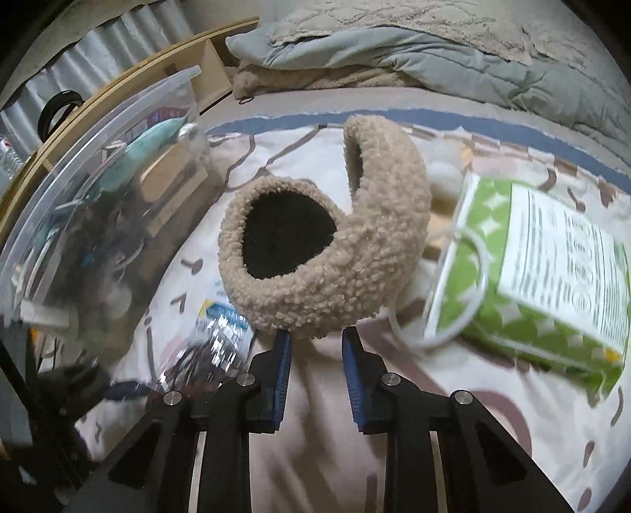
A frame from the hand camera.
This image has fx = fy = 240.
From the viewpoint, the surface at (301,151) is farther than the surface at (347,465) by approximately 191 mm.
The camera sees the surface at (118,292) at a depth of 213 mm.
Behind the surface at (348,335), at a greater camera distance, sits the surface at (131,293), by 128 mm.
Seen from the camera, the surface at (171,107) lies at a depth of 218 mm.
The photo places the surface at (253,454) at a depth of 132 mm.
The distance separating the surface at (348,335) and the surface at (301,151) is roughly 282 mm.
From the surface at (347,465) to the surface at (171,107) it is 404 mm.
